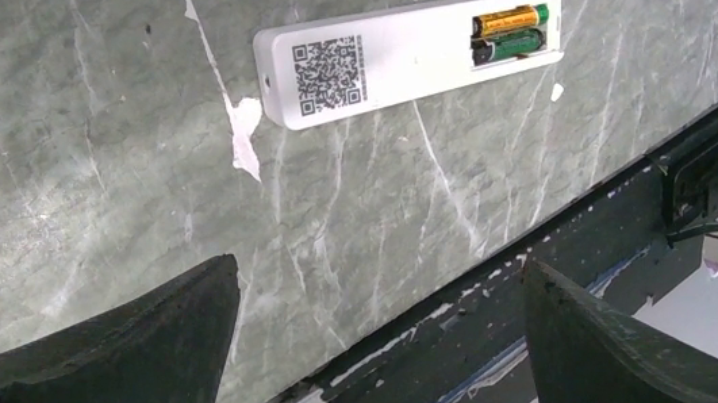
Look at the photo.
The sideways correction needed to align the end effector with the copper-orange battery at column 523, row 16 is 60 mm to the right.
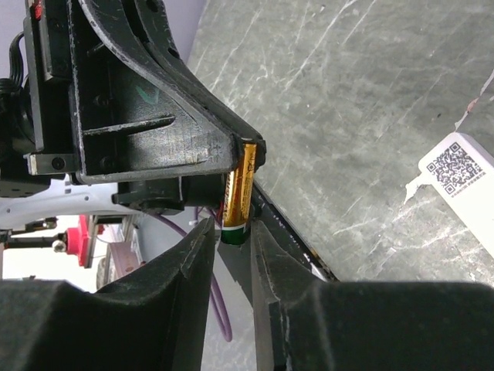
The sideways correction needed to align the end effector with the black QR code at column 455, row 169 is 144 mm to the right.
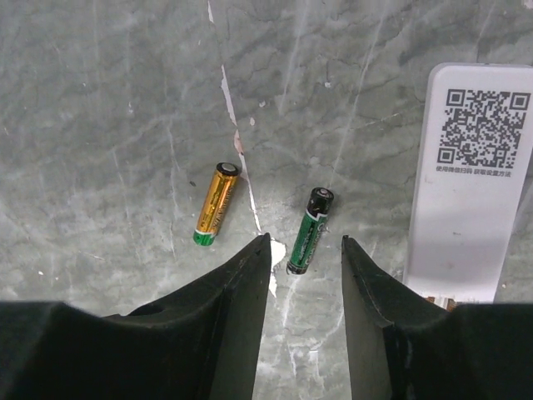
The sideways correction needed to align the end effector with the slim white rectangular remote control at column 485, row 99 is 59 mm to the right.
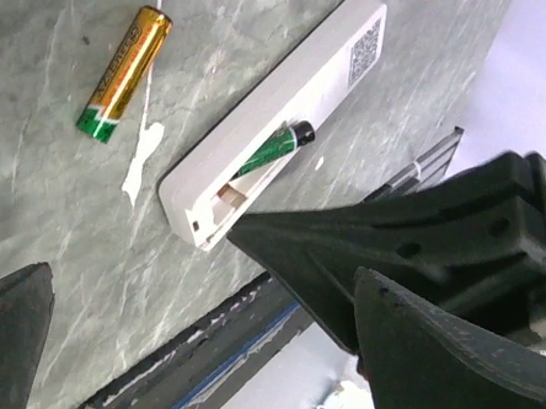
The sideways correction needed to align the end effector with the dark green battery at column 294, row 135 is 37 mm to the right.
